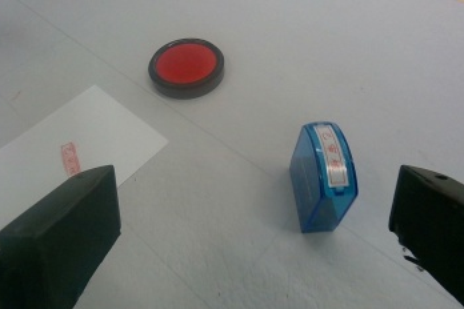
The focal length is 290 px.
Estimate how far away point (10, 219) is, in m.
0.203
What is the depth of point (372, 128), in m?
0.225
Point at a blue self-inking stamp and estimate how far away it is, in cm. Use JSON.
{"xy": [323, 169], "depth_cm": 14.5}
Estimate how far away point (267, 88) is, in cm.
25.4
